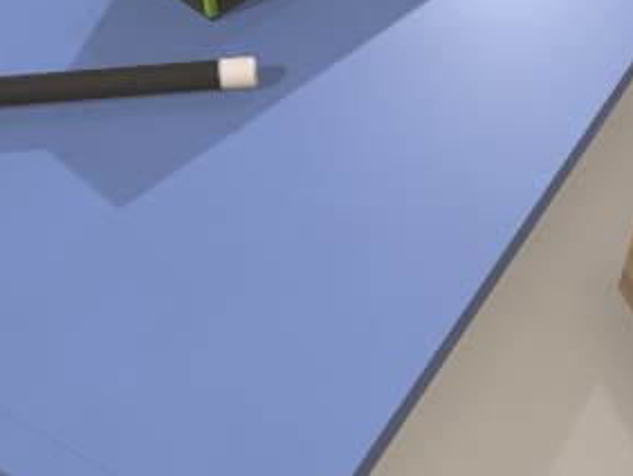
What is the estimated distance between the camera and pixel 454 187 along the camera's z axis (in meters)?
0.32

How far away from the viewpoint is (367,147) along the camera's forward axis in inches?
13.12

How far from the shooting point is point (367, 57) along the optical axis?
1.185ft

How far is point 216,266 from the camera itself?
30.5 cm

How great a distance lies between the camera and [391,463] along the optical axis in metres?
0.41
